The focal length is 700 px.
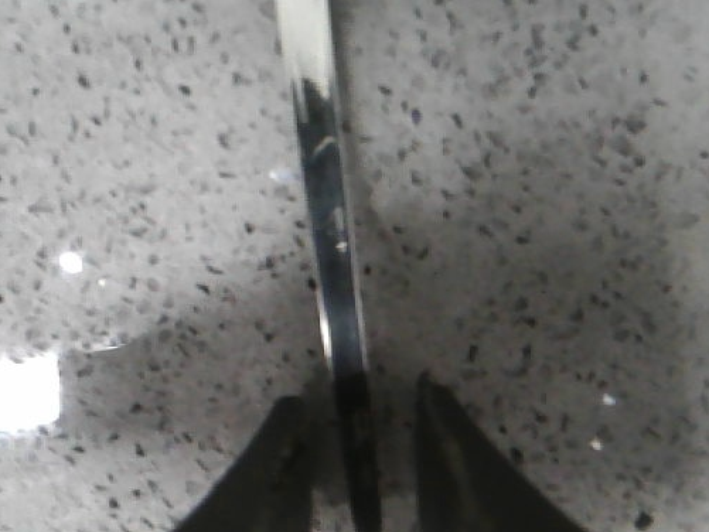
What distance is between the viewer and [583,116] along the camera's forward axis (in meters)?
0.118

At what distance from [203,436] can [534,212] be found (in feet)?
0.230

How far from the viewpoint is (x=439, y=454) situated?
0.092m

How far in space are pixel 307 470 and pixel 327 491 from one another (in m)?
0.033

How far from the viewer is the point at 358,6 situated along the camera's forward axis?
0.113 metres

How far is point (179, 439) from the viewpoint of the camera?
0.124 meters

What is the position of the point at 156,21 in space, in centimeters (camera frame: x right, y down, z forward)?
(-3.2, -3.9, 11.2)

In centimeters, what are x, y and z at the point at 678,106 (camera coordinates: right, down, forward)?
(5.5, -2.7, 11.8)

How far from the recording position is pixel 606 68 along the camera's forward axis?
11.7 cm

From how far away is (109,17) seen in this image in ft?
0.367

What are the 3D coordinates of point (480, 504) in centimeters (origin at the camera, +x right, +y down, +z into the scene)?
(1.4, 2.7, 7.9)

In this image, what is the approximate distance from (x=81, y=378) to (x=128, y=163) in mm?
38

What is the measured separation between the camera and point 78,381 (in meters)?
0.122

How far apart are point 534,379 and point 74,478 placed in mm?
83

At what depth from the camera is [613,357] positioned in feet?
0.411

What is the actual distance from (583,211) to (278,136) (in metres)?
0.054

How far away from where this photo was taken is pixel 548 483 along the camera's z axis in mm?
129
